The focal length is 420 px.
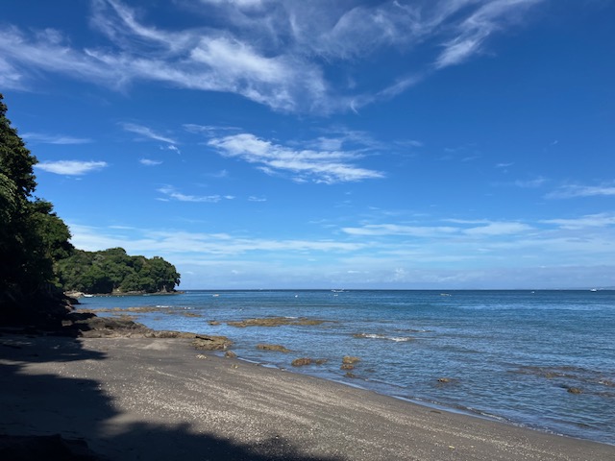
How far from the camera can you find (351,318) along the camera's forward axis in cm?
6506

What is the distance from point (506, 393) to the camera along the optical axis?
18453 millimetres

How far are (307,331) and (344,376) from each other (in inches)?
950

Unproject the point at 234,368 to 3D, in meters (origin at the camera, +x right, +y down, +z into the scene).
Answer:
(-3.65, 6.93, 21.17)

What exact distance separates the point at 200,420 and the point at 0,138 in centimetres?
2638

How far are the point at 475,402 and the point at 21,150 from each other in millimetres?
32063

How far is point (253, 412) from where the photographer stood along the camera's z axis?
40.2 ft

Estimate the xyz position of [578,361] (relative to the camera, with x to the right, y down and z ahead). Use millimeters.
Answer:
(17440, 8427, 27062)

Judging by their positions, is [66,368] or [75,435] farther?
[66,368]

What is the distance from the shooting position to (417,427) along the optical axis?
40.1 ft

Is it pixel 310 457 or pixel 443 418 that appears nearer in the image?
pixel 310 457

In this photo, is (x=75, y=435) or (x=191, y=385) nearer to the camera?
(x=75, y=435)

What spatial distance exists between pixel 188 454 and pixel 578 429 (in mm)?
12575

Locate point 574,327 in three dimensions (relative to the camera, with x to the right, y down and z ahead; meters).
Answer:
(31.93, 11.68, 50.44)

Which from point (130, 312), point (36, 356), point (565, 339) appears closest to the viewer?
point (36, 356)

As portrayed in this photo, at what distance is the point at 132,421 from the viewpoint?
1051cm

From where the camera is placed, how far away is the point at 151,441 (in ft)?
30.1

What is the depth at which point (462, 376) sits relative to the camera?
70.9 feet

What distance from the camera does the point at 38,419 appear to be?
9562mm

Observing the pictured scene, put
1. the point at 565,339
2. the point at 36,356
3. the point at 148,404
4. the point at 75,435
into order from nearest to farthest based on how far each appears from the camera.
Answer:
the point at 75,435
the point at 148,404
the point at 36,356
the point at 565,339

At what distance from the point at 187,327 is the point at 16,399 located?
39.4 m

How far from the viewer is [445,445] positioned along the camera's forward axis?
35.2 feet

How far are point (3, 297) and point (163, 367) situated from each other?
22407 millimetres
